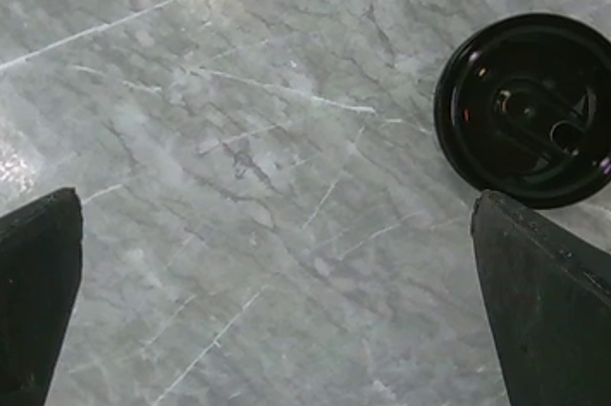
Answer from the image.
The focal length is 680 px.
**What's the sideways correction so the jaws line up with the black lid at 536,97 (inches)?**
4.6 inches right.

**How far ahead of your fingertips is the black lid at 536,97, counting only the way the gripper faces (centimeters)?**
13.8 centimeters.

